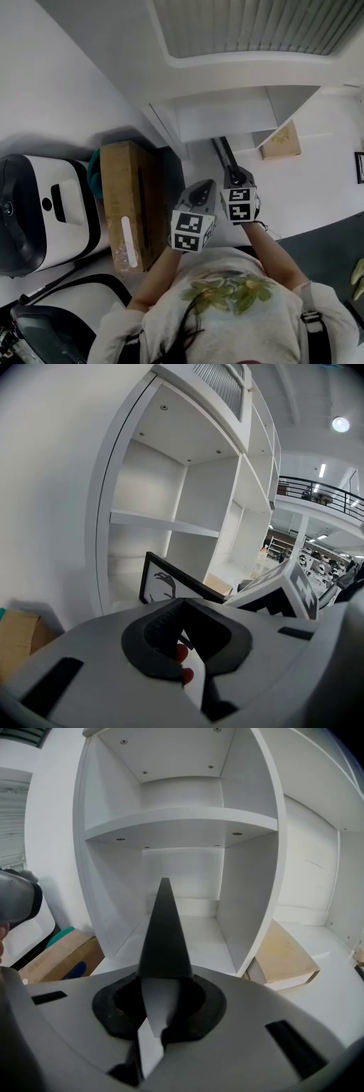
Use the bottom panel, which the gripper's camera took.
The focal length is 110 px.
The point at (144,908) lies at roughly 35.8 cm from the camera.
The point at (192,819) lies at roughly 9.5 cm from the camera.
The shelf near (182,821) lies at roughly 10.1 cm from the camera.
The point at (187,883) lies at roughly 35.9 cm from the camera.
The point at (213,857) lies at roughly 31.9 cm from the camera.
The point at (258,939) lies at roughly 14.7 cm from the camera.
